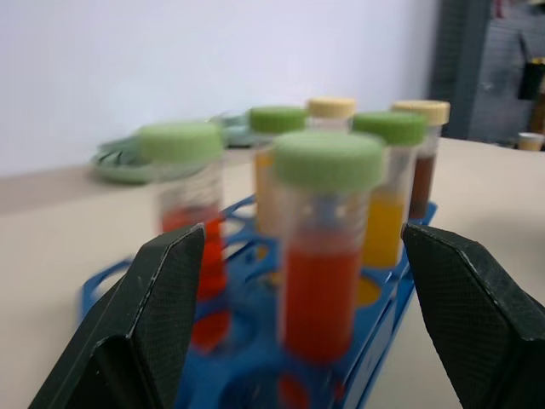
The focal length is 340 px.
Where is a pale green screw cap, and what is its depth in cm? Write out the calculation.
Pixel: (186, 142)
Endpoints: (139, 145), (222, 141)
Apparent size = sqrt((222 - 139)**2 + (145 - 141)**2) = 83 px
Actual size ~ 3.1 cm
Depth = focal length * actual size / apparent size = 340 * 3.1 / 83 = 12.7 cm
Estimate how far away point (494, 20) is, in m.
0.993
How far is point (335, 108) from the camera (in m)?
0.227
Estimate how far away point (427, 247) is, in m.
0.086
